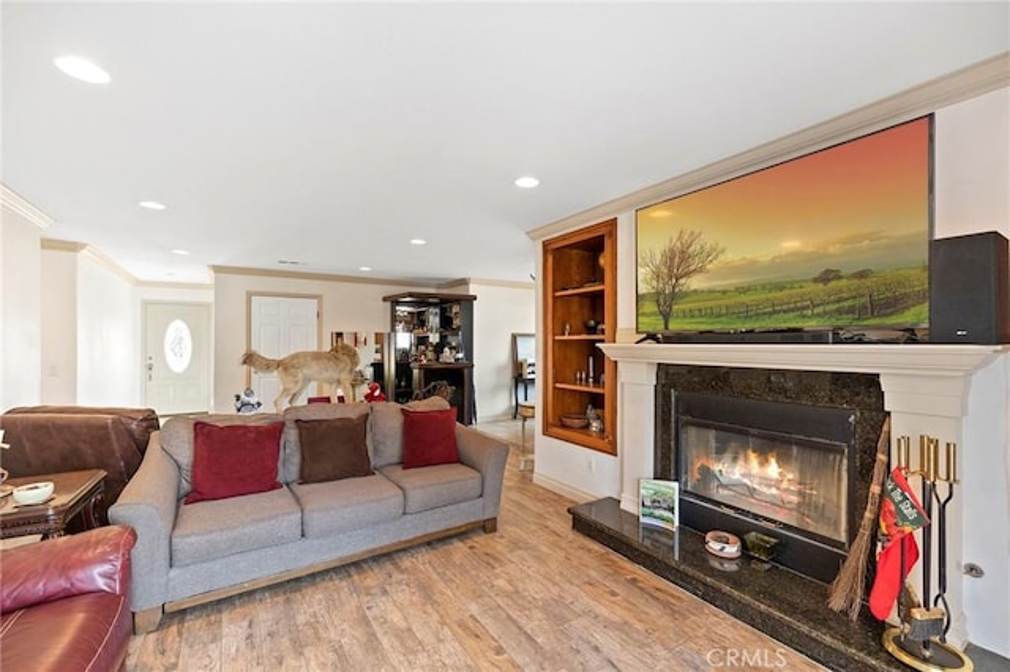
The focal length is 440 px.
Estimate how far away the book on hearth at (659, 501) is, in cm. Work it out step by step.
Endpoints: (659, 479), (659, 527)
Actual size ≈ 32.0 cm
Size in pixels = 527 − 479 = 48 px
Depth = focal length × actual size ÷ size in pixels = 440 × 32.0 ÷ 48 = 293.3 cm
